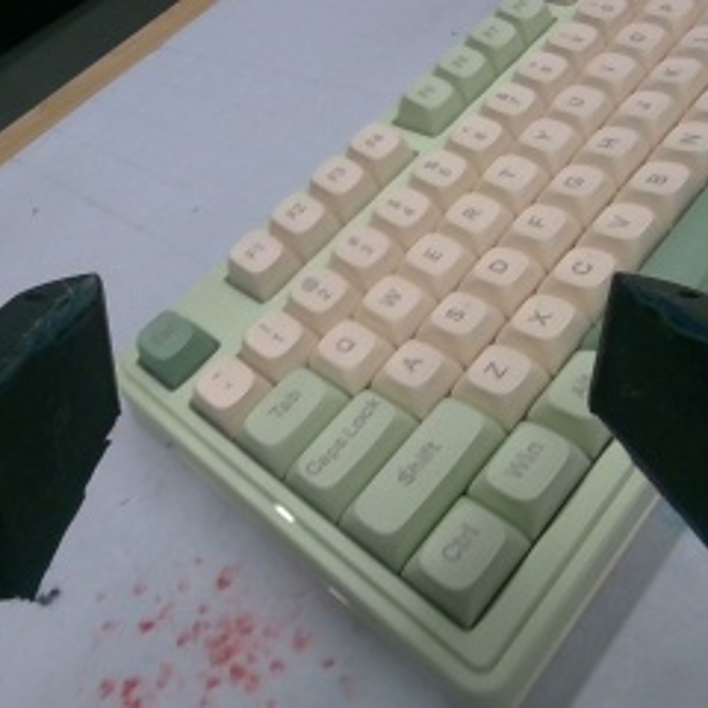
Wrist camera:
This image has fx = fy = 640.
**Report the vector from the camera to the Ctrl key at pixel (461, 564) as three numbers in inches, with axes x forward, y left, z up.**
(5.1, -1.1, -1.7)

